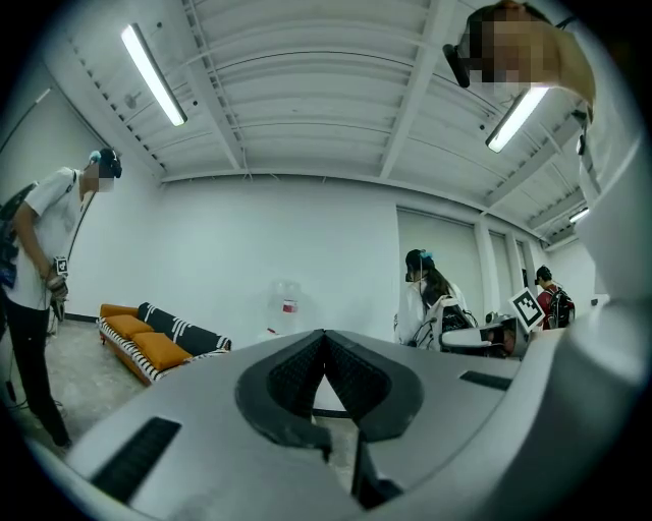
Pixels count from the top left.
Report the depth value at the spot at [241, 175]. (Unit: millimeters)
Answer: 2091 mm
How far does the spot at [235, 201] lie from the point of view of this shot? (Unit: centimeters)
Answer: 191.6 cm
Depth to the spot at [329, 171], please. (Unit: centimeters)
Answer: 182.1 cm
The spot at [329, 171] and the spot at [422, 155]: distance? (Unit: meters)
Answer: 1.188 m
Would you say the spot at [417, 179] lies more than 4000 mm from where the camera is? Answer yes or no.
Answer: no
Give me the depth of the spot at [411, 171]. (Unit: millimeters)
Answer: 1753 mm
